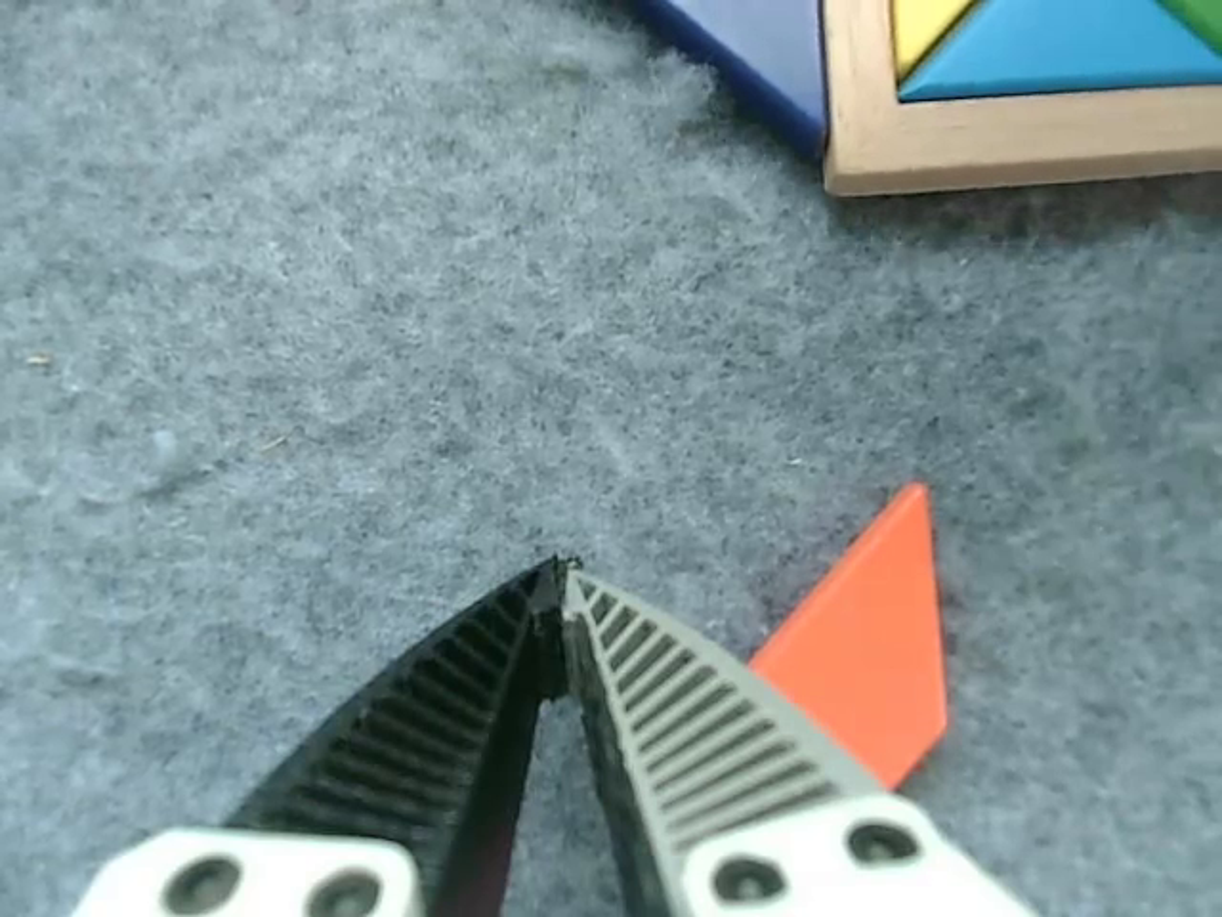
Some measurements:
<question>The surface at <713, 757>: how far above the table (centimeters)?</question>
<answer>Its height is 4.6 cm.</answer>
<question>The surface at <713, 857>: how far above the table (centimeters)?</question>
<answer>Its height is 5.8 cm.</answer>
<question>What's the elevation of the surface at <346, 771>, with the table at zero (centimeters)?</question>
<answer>It's 4.6 cm up.</answer>
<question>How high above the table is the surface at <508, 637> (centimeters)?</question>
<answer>It's 2.3 cm up.</answer>
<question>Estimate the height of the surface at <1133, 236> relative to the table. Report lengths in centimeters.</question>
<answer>It's 0.0 cm up.</answer>
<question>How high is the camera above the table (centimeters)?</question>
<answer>The camera is at 13.2 cm.</answer>
